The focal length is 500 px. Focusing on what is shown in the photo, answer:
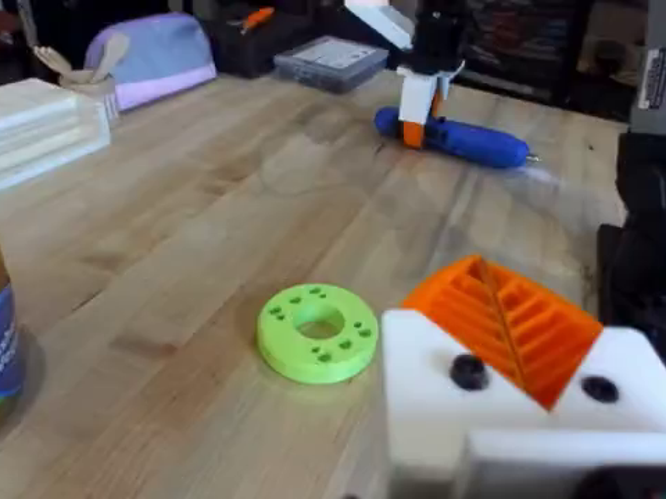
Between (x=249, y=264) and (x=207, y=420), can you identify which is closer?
(x=207, y=420)

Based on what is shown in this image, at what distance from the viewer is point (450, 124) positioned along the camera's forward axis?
667 millimetres

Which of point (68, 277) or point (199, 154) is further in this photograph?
point (199, 154)

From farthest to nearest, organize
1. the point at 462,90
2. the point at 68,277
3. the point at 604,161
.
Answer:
the point at 462,90
the point at 604,161
the point at 68,277

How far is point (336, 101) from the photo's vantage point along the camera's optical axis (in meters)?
0.807

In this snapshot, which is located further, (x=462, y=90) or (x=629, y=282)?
(x=462, y=90)

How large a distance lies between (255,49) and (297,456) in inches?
27.81

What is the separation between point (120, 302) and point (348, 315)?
0.182 meters

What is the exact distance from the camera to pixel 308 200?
1.833ft

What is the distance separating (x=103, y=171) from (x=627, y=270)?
543mm

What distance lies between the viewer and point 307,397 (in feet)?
1.134

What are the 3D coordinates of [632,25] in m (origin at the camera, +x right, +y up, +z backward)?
(0.934, 0.700, -1.546)

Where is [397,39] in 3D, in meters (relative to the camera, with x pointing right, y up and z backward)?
(0.079, 0.255, -0.615)

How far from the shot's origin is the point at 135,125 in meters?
0.675

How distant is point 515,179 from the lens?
63.9cm

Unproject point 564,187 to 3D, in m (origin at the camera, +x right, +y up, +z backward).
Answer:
(0.293, 0.078, -0.629)

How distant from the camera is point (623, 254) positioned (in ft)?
1.411

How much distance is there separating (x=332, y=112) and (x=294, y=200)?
0.867ft

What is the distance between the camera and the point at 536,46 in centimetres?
157.5

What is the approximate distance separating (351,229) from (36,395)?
30.1cm

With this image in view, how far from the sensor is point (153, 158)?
0.609m

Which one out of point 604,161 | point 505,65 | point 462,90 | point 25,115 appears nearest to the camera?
point 25,115

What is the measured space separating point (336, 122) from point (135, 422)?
1.724ft
